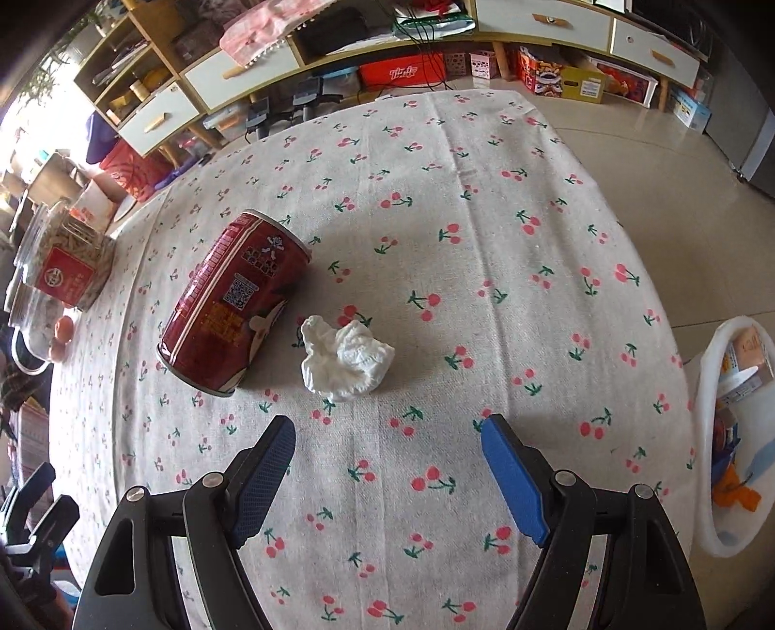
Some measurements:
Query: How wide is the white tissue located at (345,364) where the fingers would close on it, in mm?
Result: 35 mm wide.
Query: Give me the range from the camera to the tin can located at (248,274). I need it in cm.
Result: Somewhere near 12.2 cm.
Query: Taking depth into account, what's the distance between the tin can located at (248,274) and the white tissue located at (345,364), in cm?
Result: They're about 6.0 cm apart.
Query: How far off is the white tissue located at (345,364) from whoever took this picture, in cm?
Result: 12.6 cm from the camera.
